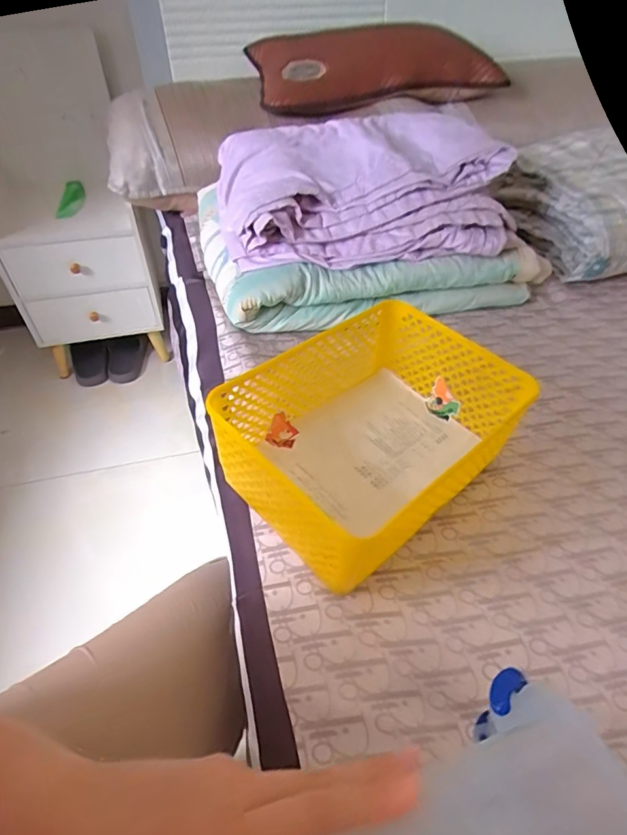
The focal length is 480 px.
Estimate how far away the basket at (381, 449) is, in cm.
50.5
